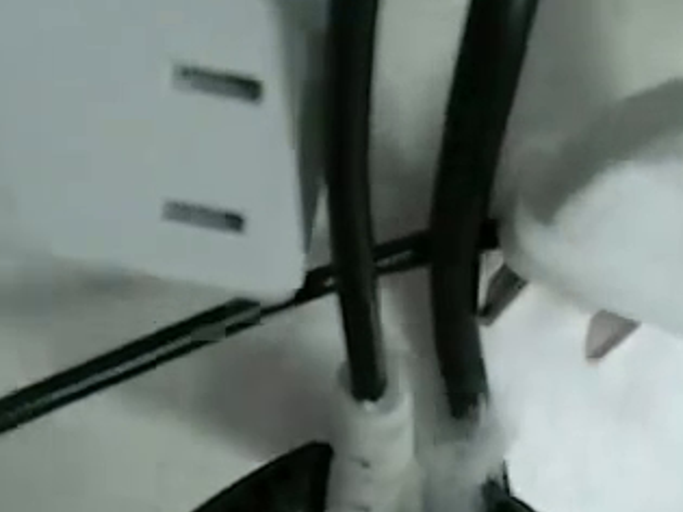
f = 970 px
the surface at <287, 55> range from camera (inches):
3.0
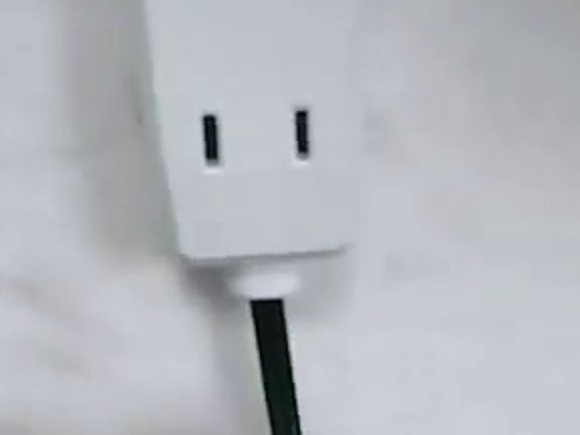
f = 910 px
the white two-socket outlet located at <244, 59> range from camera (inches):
5.2
